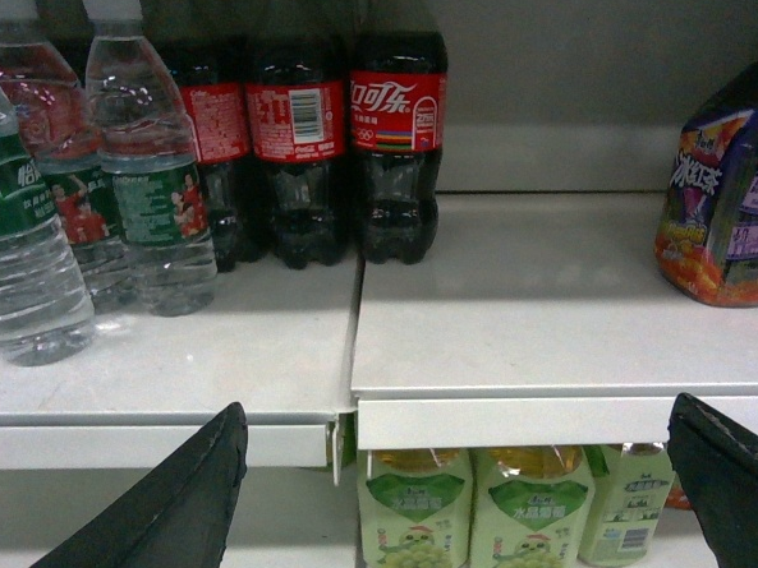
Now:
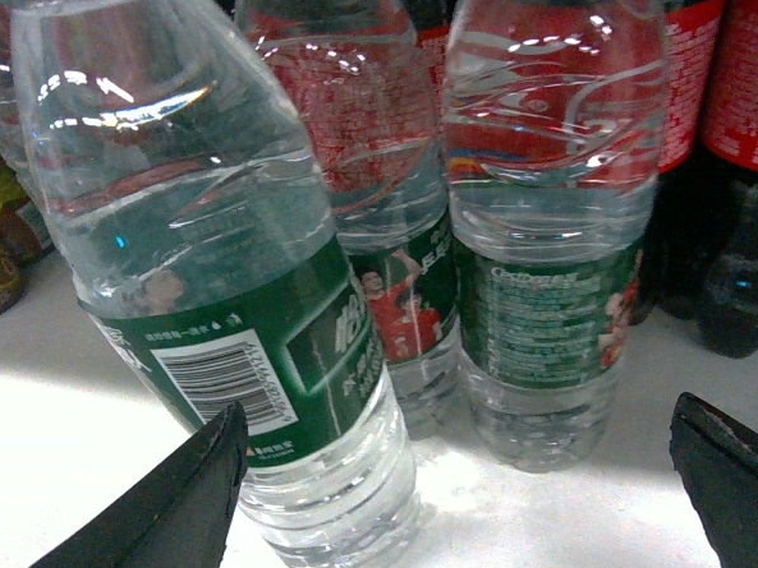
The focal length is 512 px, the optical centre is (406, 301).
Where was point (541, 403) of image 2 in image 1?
[157, 260]
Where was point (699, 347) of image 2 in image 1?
[285, 267]
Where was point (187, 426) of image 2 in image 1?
out of view
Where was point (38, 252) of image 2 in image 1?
out of view
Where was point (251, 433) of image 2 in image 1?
out of view
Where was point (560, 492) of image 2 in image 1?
[181, 321]
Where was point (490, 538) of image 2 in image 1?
[134, 340]
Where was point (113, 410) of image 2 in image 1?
out of view
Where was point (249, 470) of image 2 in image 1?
out of view
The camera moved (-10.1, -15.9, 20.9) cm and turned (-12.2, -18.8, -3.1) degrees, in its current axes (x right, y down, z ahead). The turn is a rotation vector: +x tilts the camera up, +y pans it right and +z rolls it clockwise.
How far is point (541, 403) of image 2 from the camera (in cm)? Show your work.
Same point in image 1: (157, 260)
Lens distortion: small
With the camera's turn undone = (157, 260) rotated by (12.2, 18.8, 3.1) degrees = (342, 147)
Disparity in y = 147 - 403 = -256 px
Pixels from centre = 147 - 301 = -154 px
Depth = (focal length * move down - pixels from centre * move ahead) / disparity = (512 * (-15.9) - (-154) * 20.9) / (-256) = (-8140.8 - (-3218.6)) / (-256) = -4922.2 / (-256) = 19.2 cm
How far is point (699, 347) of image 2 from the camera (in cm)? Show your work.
Same point in image 1: (285, 267)
Lens distortion: small
With the camera's turn undone = (285, 267) rotated by (12.2, 18.8, 3.1) degrees = (460, 153)
Disparity in x = 460 - 699 = -239 px
Pixels from centre = 460 - 406 = 54 px
Depth = (focal length * move right - pixels from centre * move ahead) / disparity = (512 * (-10.1) - 54 * 20.9) / (-239) = (-5171.2 - 1128.6) / (-239) = -6299.8 / (-239) = 26.4 cm
